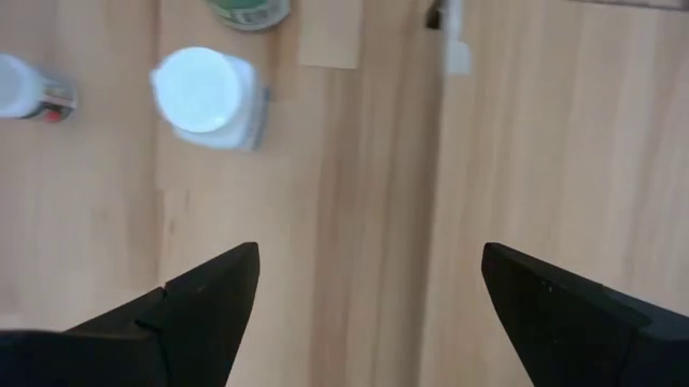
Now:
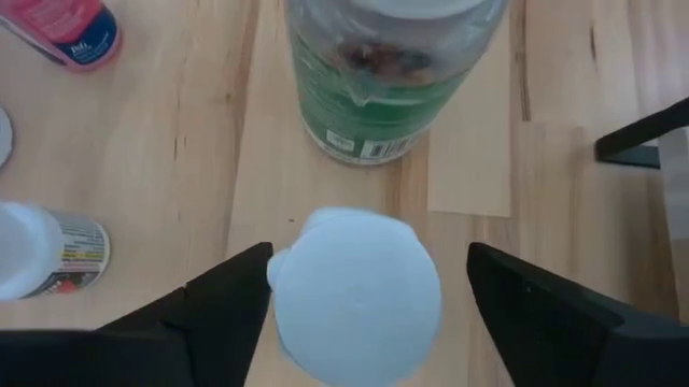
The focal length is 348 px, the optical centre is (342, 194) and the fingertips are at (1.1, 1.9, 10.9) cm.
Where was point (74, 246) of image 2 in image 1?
[52, 86]
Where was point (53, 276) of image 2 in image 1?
[42, 105]
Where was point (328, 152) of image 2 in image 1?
[222, 20]
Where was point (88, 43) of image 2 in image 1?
out of view
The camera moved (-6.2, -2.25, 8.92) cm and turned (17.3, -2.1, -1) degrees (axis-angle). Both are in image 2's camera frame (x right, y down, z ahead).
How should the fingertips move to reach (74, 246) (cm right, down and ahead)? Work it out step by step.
Same point in image 1: (52, 86)
Lens distortion: small
Corrected for the turn = (52, 86) rotated by (-17.3, 2.1, 1) degrees = (86, 191)
Parallax in y = 191 - 246 = -55 px
Pixels from centre = 191 - 194 = -3 px
Depth = (focal length * move down - pixels from centre * move ahead) / parallax = (348 * (-2.25) - (-3) * 8.92) / (-55) = (-783 - (-26.76)) / (-55) = -756.24 / (-55) = 13.7 cm
Right of the camera ≈ -10.7 cm
Down from the camera ≈ 2.1 cm
Offset = (right, down, depth) - fingertips = (-10.7, 2.1, 13.7) - (1.1, 1.9, 10.9) = (-11.8, 0.2, 2.8) cm
Would the fingertips close on that exact spot? no
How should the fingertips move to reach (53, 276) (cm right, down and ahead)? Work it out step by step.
Same point in image 1: (42, 105)
Lens distortion: small
Corrected for the turn = (42, 105) rotated by (-17.3, 2.1, 1) degrees = (73, 208)
Parallax in y = 208 - 276 = -68 px
Pixels from centre = 208 - 194 = 14 px
Depth = (focal length * move down - pixels from centre * move ahead) / parallax = (348 * (-2.25) - 14 * 8.92) / (-68) = (-783 - 124.88) / (-68) = -907.88 / (-68) = 13.4 cm
Right of the camera ≈ -11.3 cm
Down from the camera ≈ 3.2 cm
Offset = (right, down, depth) - fingertips = (-11.3, 3.2, 13.4) - (1.1, 1.9, 10.9) = (-12.4, 1.3, 2.5) cm
Would the fingertips close on that exact spot? no
